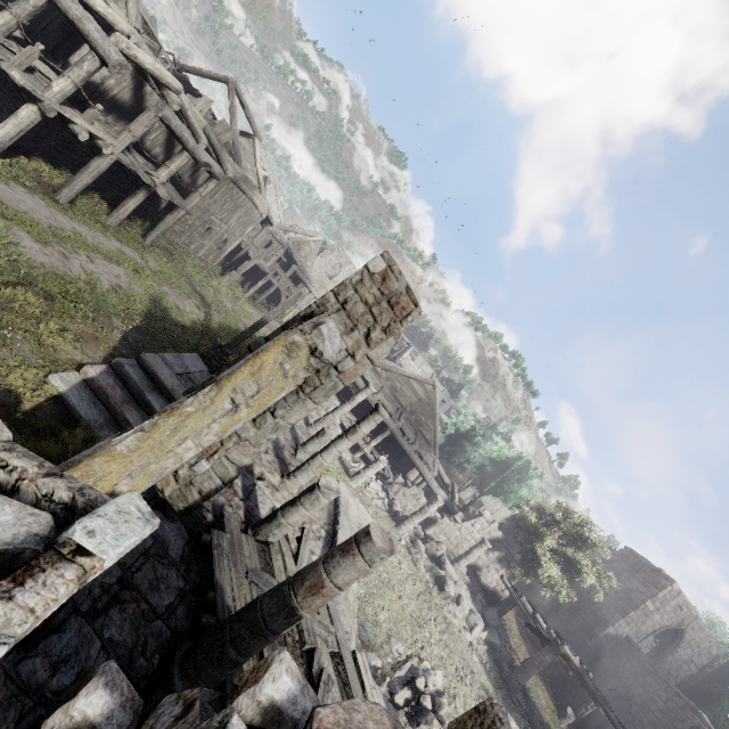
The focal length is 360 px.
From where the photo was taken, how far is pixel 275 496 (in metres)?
10.6

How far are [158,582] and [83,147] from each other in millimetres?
16128

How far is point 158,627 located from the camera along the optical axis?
5113 millimetres

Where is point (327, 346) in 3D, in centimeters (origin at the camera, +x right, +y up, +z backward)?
(-57, 27, -560)

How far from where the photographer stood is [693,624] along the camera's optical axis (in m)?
23.7

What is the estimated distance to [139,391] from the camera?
352 inches

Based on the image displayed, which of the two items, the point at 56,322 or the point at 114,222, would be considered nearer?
the point at 56,322

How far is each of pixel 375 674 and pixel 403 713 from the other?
4.04ft

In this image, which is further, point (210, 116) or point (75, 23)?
point (210, 116)

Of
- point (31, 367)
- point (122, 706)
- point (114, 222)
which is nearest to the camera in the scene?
point (122, 706)

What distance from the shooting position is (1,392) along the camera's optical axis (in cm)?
654

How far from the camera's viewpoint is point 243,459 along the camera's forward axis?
7.01 m

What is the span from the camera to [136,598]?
507 centimetres

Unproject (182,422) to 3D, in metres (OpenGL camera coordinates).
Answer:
(-2.42, -0.77, -4.86)

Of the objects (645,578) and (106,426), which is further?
(645,578)

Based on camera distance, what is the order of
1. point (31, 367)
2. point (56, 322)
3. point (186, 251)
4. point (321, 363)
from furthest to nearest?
1. point (186, 251)
2. point (56, 322)
3. point (31, 367)
4. point (321, 363)

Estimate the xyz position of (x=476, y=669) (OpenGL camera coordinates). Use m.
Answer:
(4.51, -12.26, -14.66)

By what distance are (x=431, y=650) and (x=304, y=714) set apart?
14.5 m

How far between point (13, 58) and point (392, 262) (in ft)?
41.4

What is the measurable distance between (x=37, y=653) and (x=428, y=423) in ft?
77.8

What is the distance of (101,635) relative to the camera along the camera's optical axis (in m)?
4.39

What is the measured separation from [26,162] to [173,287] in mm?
5911

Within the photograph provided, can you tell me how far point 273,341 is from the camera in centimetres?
548
